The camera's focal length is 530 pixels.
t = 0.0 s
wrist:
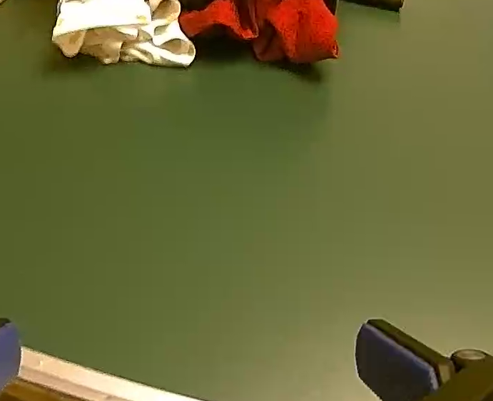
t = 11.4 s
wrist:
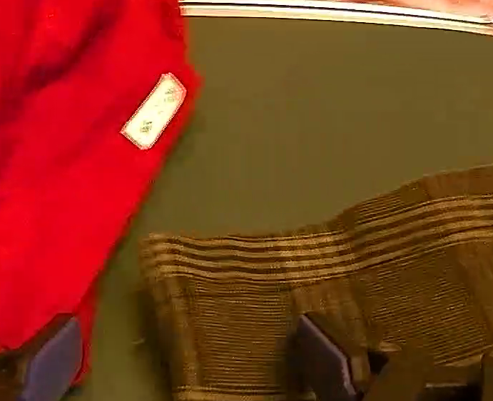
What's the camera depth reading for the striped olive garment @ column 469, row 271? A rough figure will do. around 180 mm
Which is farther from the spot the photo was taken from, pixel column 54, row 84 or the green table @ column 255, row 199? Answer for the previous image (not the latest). pixel column 54, row 84
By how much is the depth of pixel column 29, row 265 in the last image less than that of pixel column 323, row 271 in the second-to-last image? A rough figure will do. 146 mm
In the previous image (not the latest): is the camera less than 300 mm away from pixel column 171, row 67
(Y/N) N
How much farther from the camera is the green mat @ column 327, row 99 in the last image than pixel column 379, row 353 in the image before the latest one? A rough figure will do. 152 mm
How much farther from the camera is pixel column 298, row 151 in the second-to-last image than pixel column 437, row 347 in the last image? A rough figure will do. 217 mm
